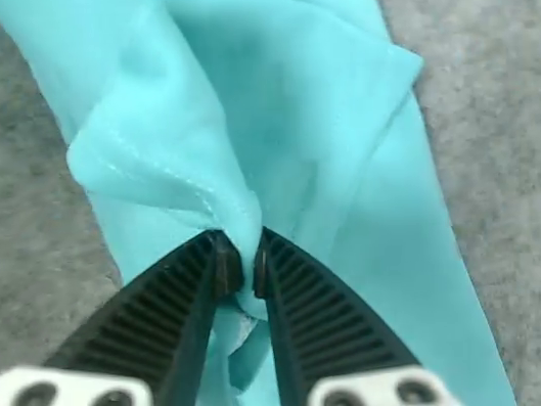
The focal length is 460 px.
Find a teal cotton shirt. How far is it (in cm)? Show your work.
Location: (222, 76)
Edges: (105, 241), (411, 91)
Apparent size = √((411 - 105)² + (241 - 91)²) = 341 px
True size ≈ 11.5 cm
Distance = focal length × true size / apparent size = 460 × 11.5 / 341 = 15.5 cm
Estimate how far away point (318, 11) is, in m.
0.14
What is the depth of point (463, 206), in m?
0.17
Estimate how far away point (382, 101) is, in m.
0.15
